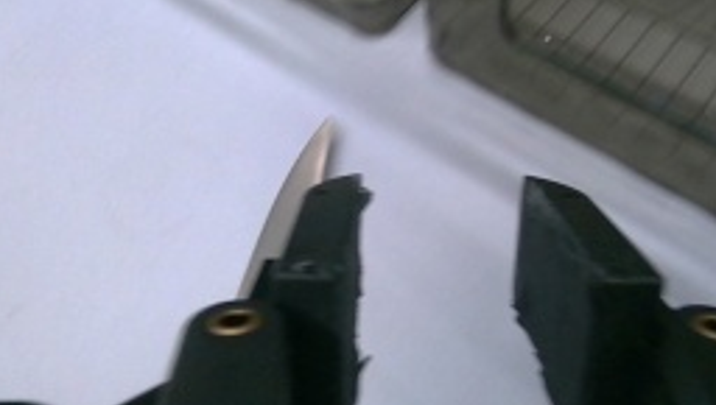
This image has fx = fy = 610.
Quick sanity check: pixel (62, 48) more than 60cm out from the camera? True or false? False
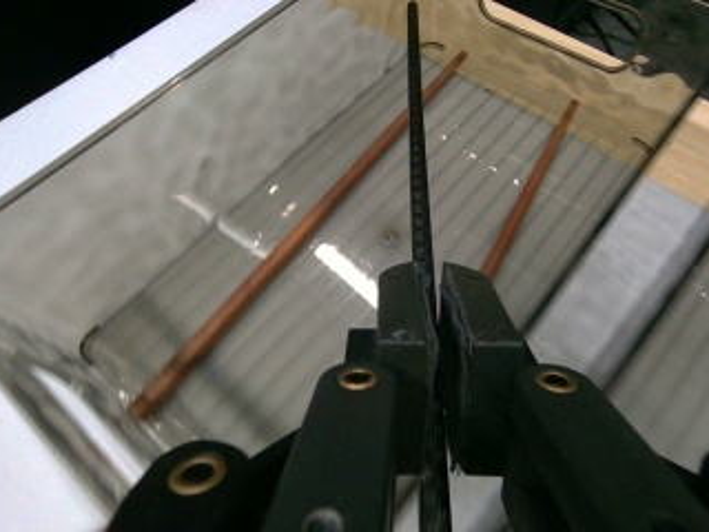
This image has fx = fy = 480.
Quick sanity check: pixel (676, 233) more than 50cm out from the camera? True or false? False
